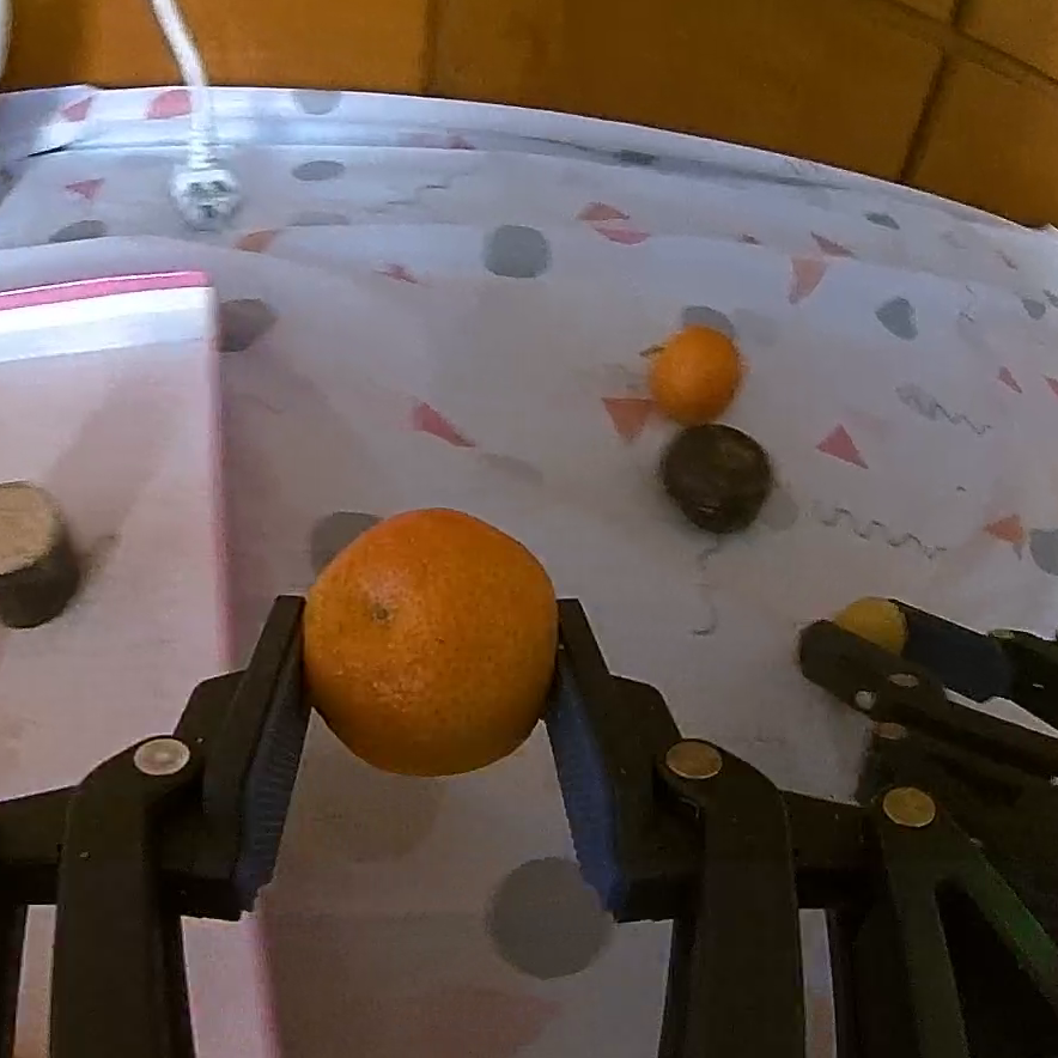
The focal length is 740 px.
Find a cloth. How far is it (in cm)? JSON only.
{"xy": [445, 287], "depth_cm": 32.1}
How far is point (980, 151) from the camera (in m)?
0.451
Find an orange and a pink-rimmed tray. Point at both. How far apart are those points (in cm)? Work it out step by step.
Orange: at (432, 616), depth ≈ 9.7 cm
Pink-rimmed tray: at (80, 390), depth ≈ 25.3 cm
Gap across the image ≈ 13.4 cm
Depth gap = 25.3 − 9.7 = 15.6 cm
Total distance = √(gap across the image² + depth gap²) = √(13.4² + 15.6²) = 20.6 cm
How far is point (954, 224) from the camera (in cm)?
46.2
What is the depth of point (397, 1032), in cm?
12.0
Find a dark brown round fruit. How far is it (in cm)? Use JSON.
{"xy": [718, 476], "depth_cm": 23.5}
